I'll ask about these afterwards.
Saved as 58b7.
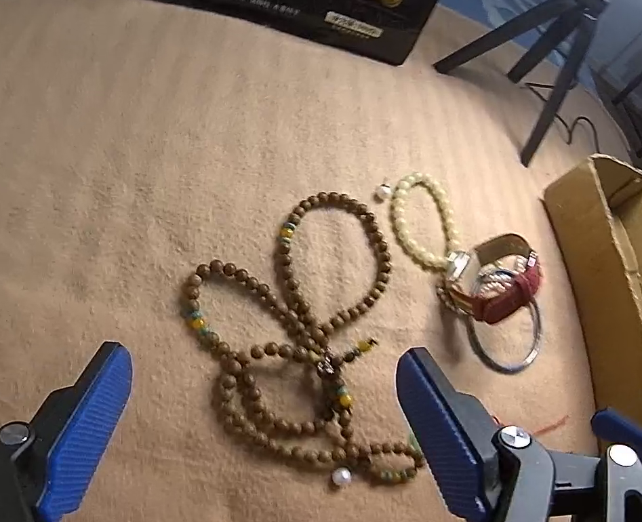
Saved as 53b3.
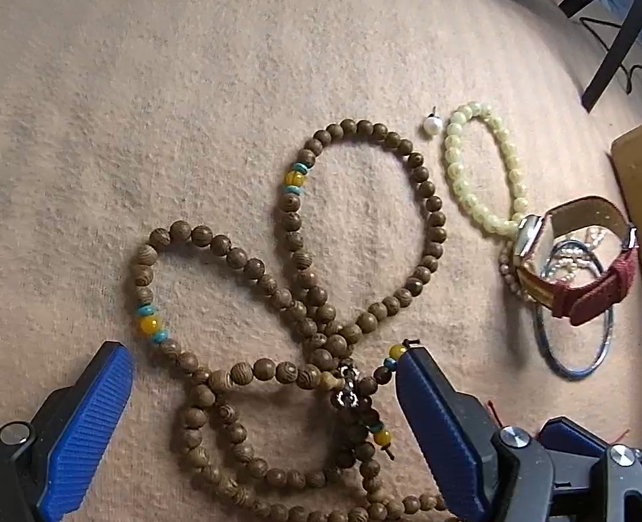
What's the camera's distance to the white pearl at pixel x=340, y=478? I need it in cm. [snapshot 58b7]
The picture puts the white pearl at pixel x=340, y=478 at a depth of 18.1 cm.
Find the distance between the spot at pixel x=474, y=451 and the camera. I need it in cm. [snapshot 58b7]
The camera sees the spot at pixel x=474, y=451 at a depth of 7.5 cm.
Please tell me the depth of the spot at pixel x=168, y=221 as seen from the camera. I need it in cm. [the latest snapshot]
The camera depth at the spot at pixel x=168, y=221 is 12.5 cm.
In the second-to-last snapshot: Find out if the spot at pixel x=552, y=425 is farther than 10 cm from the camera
Yes.
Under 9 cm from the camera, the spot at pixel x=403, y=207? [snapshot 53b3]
No.
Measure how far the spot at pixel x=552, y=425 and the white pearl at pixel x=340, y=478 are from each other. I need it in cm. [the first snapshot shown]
The actual distance between the spot at pixel x=552, y=425 and the white pearl at pixel x=340, y=478 is close to 16.9 cm.
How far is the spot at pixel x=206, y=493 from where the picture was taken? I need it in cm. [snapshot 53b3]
Looking through the camera, the spot at pixel x=206, y=493 is about 11.0 cm away.
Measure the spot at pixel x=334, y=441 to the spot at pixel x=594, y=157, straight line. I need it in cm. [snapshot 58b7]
The distance separating the spot at pixel x=334, y=441 and the spot at pixel x=594, y=157 is roughly 29.7 cm.
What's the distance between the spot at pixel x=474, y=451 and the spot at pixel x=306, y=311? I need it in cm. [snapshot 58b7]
The distance of the spot at pixel x=474, y=451 from the spot at pixel x=306, y=311 is about 13.9 cm.
